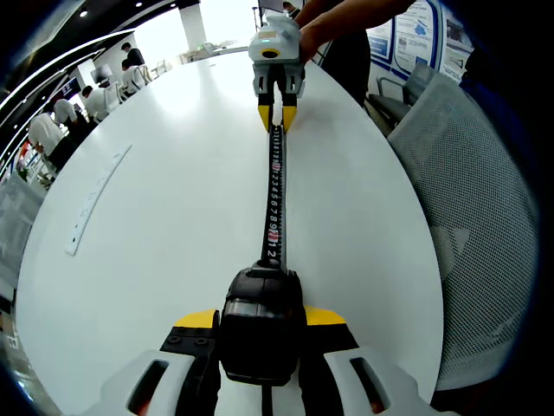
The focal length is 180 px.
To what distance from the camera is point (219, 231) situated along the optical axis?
0.203m

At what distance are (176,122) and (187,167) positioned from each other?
0.205m

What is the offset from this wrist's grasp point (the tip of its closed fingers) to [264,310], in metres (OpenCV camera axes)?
(-0.004, -0.014, -0.035)

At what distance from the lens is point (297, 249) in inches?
7.30

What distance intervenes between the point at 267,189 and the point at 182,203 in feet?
0.376

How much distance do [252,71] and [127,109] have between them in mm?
605

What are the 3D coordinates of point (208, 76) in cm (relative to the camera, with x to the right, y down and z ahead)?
(-25.3, -62.7, 60.3)

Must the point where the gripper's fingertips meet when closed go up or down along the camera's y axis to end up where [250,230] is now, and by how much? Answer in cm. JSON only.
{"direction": "up", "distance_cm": 4.6}

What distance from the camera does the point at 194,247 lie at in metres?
0.194

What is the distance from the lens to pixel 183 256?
0.622ft

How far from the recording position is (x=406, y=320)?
13.1 cm

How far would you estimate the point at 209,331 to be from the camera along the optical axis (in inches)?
3.06

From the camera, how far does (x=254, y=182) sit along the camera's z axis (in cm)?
23.7

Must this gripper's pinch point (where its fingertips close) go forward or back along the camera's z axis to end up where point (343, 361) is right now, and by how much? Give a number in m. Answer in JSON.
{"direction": "back", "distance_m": 0.067}

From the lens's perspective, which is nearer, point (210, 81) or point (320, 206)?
point (320, 206)

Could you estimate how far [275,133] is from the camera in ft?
0.924

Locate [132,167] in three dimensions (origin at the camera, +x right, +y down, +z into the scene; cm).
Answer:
(-27.2, -10.4, 29.1)

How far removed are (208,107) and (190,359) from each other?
1.591 feet

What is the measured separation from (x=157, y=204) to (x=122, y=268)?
10.4 cm

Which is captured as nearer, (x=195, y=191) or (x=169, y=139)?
(x=195, y=191)

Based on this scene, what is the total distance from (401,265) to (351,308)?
0.262ft

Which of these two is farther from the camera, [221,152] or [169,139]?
[169,139]

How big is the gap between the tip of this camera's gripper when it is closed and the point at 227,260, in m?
0.083

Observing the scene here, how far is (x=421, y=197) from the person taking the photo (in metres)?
0.227

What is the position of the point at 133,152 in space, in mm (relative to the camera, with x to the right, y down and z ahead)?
(-305, -154, 324)

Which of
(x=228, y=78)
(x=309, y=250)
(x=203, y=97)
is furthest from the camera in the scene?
(x=228, y=78)

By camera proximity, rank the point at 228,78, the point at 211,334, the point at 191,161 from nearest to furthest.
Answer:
1. the point at 211,334
2. the point at 191,161
3. the point at 228,78
